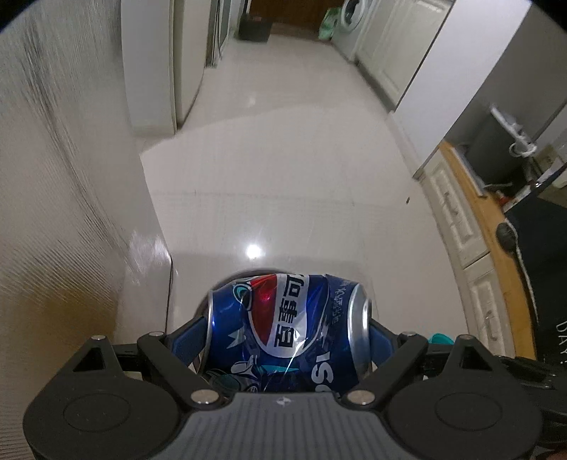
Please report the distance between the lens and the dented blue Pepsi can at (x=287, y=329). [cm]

12.1 cm

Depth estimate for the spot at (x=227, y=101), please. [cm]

107.2 cm

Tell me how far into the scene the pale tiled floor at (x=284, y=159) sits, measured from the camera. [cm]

95.2 cm

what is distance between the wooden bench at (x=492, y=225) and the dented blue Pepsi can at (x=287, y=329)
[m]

0.937 m

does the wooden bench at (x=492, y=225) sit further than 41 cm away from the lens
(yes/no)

Yes

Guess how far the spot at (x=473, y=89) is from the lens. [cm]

64.4 cm

